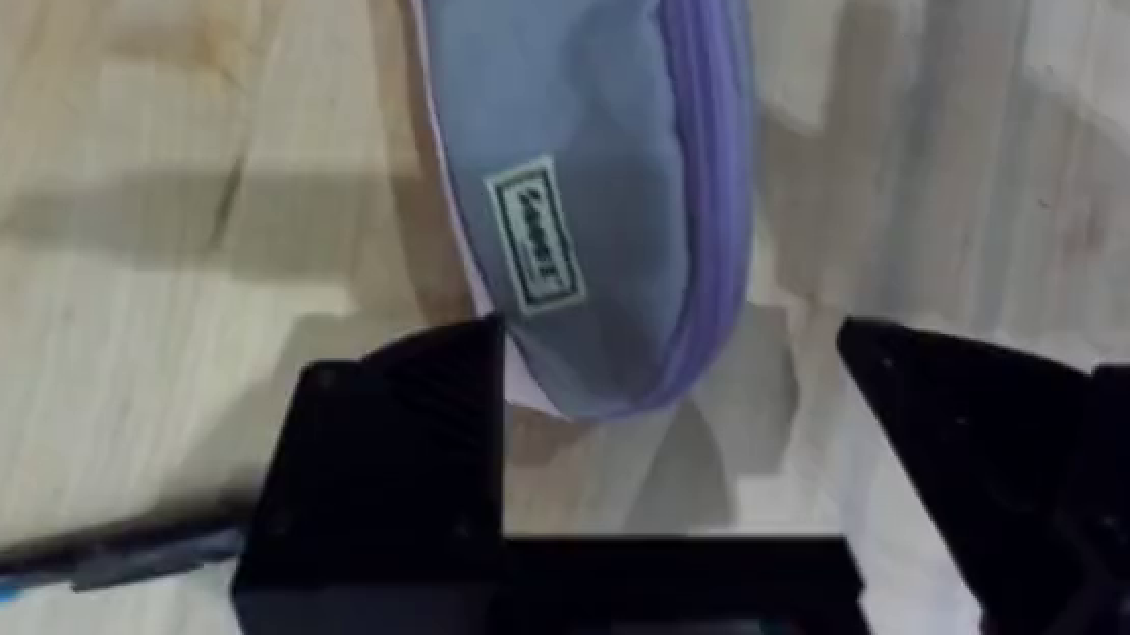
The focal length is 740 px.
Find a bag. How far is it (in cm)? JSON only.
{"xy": [583, 15], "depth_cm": 18.5}
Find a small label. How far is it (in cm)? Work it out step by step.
Location: (538, 251)
Endpoints: (518, 167), (555, 307)
Size in pixels = √((555 − 518)² + (307 − 167)²) = 145 px
Physical size ≈ 4.0 cm
Depth = focal length × physical size / size in pixels = 740 × 4.0 / 145 = 20.4 cm
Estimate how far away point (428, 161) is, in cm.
24.9
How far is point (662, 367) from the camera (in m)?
0.19
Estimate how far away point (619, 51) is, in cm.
17.9
